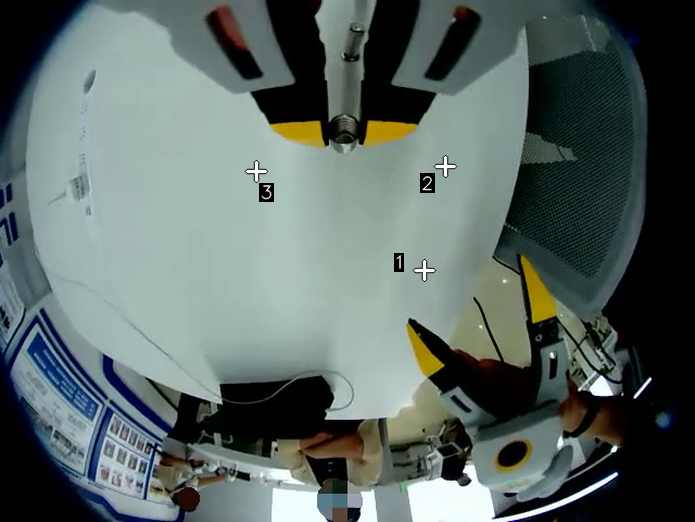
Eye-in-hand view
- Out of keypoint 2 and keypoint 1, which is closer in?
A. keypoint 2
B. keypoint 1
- A
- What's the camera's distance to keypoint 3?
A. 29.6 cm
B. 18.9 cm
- B
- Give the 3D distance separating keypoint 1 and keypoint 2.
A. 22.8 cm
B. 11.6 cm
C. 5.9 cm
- B
